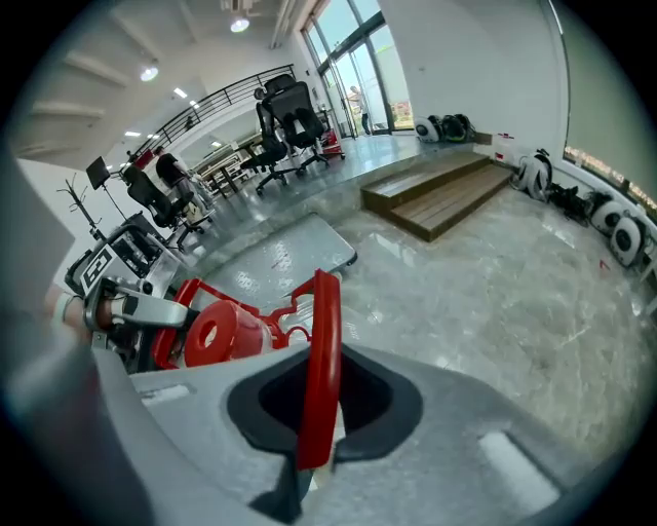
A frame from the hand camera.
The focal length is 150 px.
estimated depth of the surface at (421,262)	76.8 centimeters
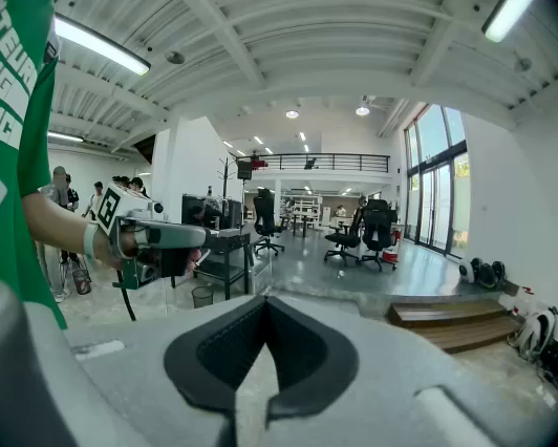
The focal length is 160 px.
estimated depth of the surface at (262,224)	284.0 centimeters
